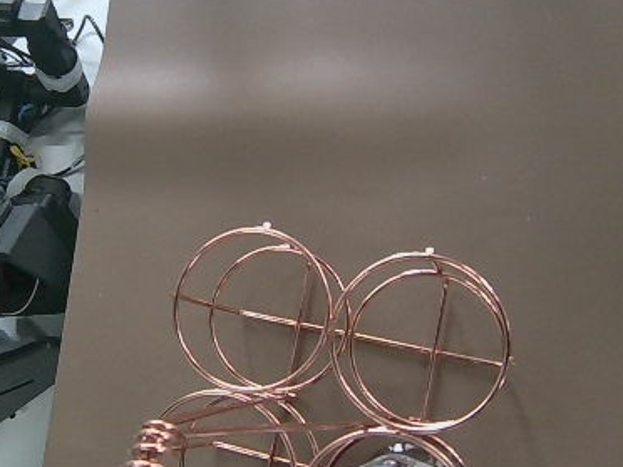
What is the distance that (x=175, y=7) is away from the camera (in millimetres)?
584

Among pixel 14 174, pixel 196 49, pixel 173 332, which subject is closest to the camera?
pixel 173 332

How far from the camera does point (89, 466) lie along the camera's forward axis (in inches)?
20.69

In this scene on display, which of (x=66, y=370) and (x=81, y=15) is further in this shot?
(x=81, y=15)

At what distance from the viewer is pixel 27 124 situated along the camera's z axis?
68.7cm

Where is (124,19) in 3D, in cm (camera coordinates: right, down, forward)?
(-14.4, -16.5, 59.1)

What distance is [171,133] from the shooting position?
56.3cm

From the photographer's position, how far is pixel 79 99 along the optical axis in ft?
2.240

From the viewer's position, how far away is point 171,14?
58.3cm

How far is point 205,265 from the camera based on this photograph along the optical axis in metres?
0.538

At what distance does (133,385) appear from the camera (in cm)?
53.1

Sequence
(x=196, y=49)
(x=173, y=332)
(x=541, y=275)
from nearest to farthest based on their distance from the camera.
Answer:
(x=541, y=275)
(x=173, y=332)
(x=196, y=49)

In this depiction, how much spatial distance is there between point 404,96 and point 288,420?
229 millimetres

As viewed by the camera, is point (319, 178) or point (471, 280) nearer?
point (471, 280)

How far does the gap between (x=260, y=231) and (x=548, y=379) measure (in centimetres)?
20.2

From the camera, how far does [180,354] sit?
0.529m

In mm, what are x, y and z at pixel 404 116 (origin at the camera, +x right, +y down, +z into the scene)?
(61, -78, 530)

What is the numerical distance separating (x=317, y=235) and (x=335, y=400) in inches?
4.31

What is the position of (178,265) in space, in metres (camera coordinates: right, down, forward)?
(-0.094, 0.022, 0.542)

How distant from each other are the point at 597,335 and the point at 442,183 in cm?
13.0

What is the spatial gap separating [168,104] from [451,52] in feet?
0.664

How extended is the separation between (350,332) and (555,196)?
15.2 centimetres

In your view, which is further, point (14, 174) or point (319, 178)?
point (14, 174)
